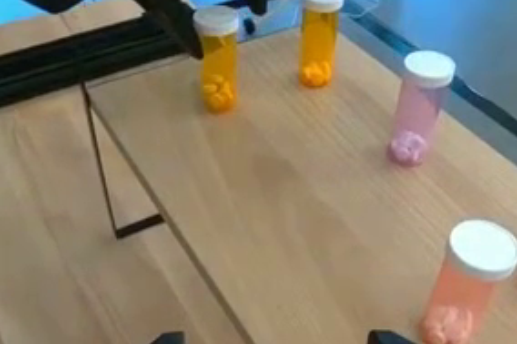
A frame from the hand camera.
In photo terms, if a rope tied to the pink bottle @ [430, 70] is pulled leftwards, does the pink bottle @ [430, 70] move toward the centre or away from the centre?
toward the centre
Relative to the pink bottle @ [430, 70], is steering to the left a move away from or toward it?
away from
